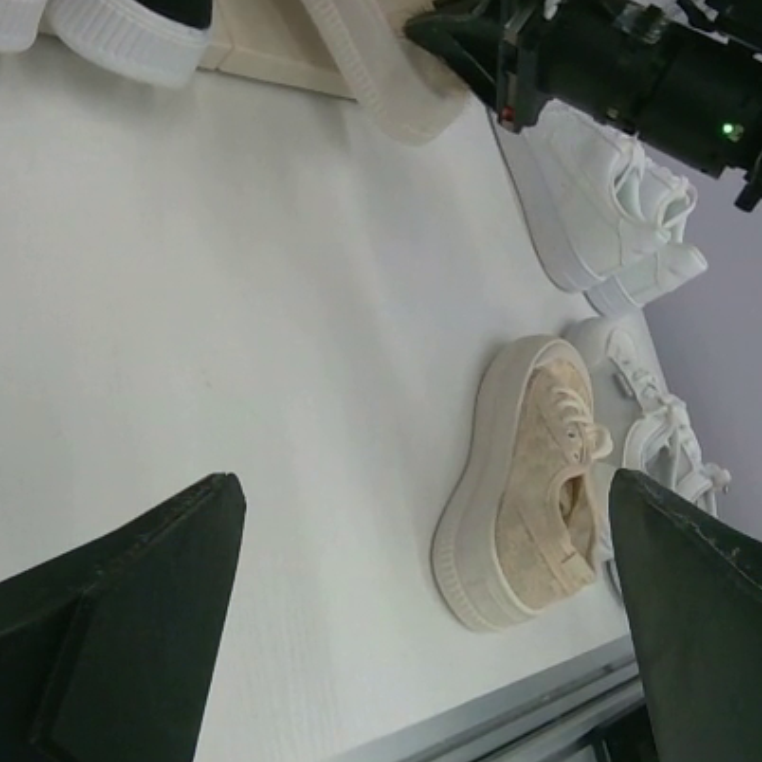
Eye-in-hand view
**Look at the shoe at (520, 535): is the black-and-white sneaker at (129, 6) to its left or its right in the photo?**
left

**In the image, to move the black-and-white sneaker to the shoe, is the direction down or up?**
down

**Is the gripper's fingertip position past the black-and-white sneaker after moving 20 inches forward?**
yes

